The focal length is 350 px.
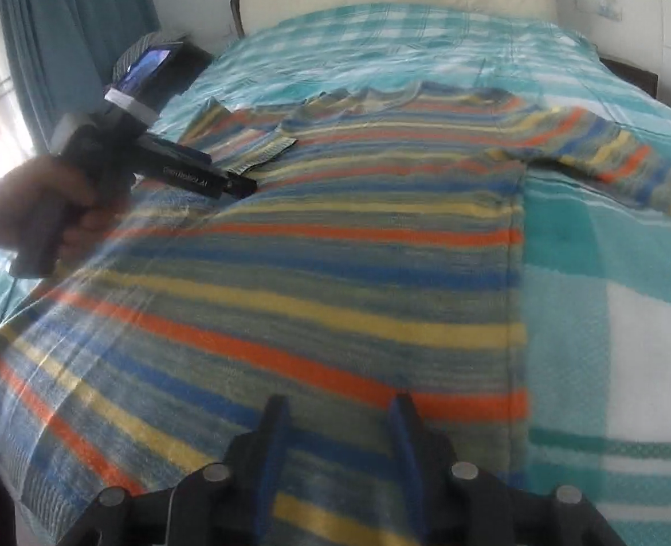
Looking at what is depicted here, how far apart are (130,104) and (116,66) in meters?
2.24

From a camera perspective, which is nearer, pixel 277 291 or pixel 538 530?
pixel 538 530

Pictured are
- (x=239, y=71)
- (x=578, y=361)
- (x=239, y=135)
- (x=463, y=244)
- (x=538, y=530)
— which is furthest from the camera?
(x=239, y=71)

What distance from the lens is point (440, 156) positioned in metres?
0.23

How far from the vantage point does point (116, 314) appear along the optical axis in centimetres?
17.4

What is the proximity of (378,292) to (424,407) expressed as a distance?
55 mm

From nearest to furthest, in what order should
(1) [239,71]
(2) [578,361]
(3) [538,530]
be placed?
(3) [538,530]
(2) [578,361]
(1) [239,71]

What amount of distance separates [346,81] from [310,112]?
168mm

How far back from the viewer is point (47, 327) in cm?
18.3

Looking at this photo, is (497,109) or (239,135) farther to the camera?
(239,135)

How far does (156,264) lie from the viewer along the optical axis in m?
0.20

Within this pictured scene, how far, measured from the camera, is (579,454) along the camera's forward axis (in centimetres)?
8.0

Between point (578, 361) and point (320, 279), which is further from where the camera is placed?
point (320, 279)

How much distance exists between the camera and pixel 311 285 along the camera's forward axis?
15.9 centimetres

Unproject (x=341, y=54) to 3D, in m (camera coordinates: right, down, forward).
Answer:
(0.019, -0.702, 0.975)

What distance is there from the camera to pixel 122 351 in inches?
5.94

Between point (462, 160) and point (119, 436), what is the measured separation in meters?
0.25

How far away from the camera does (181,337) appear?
0.15 m

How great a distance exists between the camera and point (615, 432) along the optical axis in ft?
0.27

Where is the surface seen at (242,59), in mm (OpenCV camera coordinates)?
(-425, -1008, 1390)

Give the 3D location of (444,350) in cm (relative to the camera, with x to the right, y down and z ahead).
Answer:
(3.9, 2.7, 12.0)

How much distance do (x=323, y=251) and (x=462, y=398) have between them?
0.324 ft

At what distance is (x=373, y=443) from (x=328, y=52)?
128.4cm
